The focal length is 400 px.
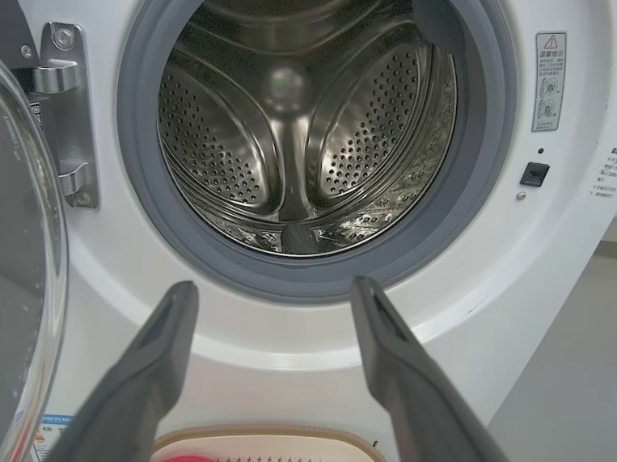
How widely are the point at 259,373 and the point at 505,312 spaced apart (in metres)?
0.260

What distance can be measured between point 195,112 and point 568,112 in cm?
44.2

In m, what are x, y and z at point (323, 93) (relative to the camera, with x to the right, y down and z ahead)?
(0.020, -0.203, 0.591)

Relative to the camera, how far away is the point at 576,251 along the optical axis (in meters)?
0.399

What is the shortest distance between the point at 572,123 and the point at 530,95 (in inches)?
2.01

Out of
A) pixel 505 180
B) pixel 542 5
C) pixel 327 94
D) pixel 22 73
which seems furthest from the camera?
pixel 327 94

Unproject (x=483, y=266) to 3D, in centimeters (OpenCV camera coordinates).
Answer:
(17.2, 3.6, 41.2)

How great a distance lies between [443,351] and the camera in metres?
0.439

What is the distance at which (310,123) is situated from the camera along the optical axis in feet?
2.036

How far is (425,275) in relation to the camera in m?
0.409

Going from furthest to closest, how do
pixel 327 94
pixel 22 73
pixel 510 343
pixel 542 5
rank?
pixel 327 94 > pixel 510 343 > pixel 542 5 > pixel 22 73

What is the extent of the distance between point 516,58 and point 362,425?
0.414 meters

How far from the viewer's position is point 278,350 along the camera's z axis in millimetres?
427

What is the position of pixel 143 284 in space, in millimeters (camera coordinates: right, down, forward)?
(-149, 49, 354)

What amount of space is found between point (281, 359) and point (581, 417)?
2.003ft

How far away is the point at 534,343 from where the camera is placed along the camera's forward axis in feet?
1.502

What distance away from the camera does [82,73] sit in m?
0.255

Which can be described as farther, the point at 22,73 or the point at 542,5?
the point at 542,5

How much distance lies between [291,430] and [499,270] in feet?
0.918

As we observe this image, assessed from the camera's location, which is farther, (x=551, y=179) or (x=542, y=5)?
(x=551, y=179)

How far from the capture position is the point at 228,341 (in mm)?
409

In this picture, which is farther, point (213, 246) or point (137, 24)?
point (213, 246)

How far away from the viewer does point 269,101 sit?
0.595 m
